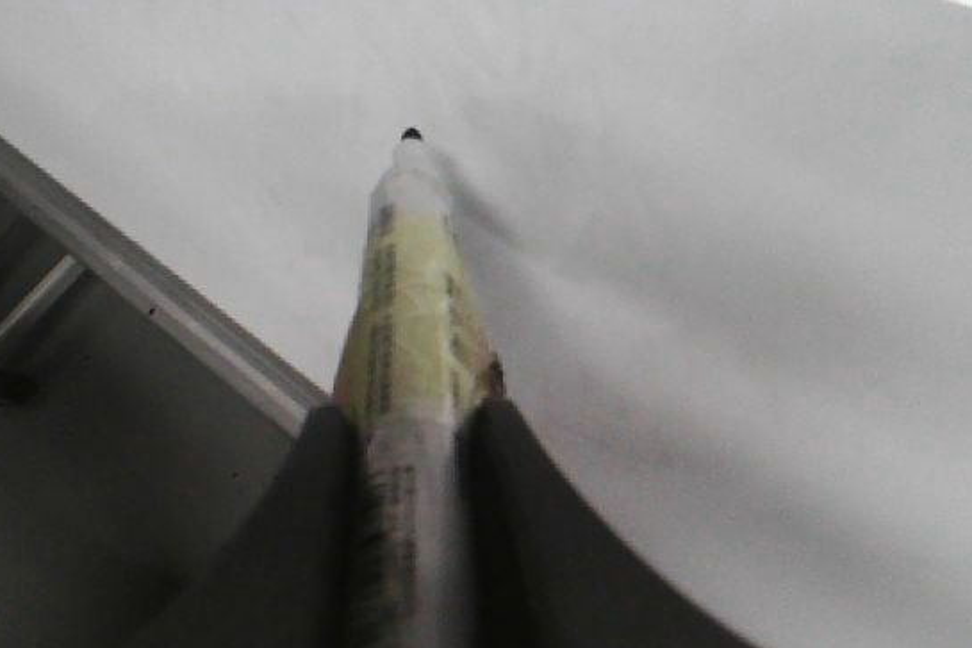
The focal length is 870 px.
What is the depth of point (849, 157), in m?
0.150
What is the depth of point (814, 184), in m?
0.155
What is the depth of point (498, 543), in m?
0.087
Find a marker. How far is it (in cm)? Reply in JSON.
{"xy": [420, 365], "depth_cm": 11.5}
